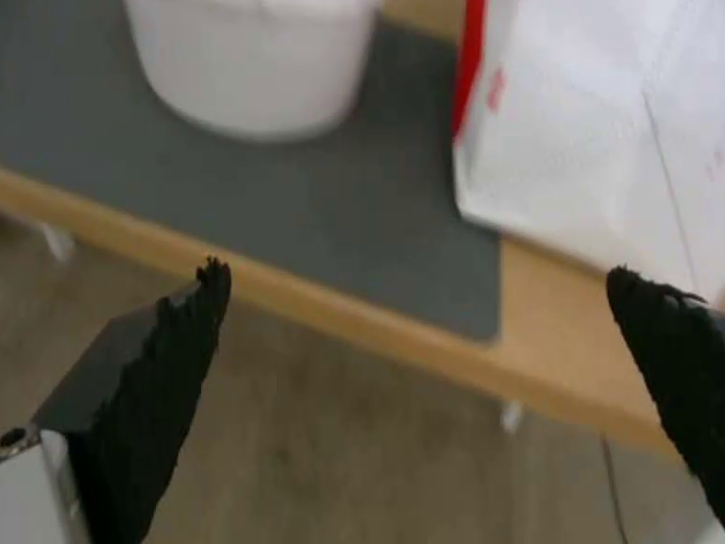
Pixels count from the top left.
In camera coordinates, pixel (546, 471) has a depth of 113.1 centimetres.
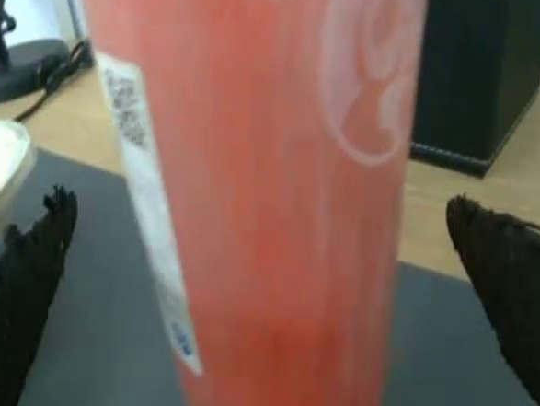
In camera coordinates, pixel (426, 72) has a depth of 29.7 centimetres.
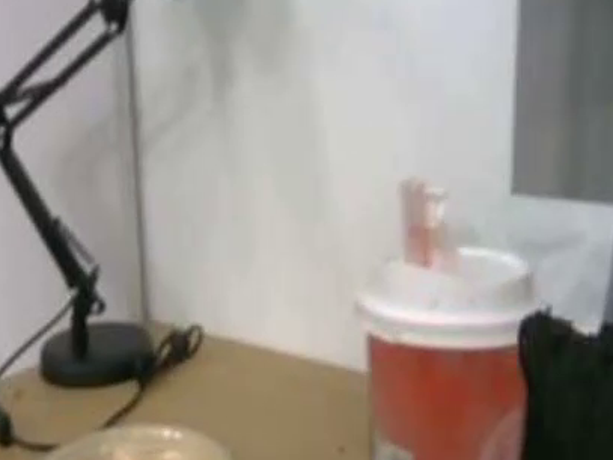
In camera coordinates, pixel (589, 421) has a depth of 11.5 centimetres.
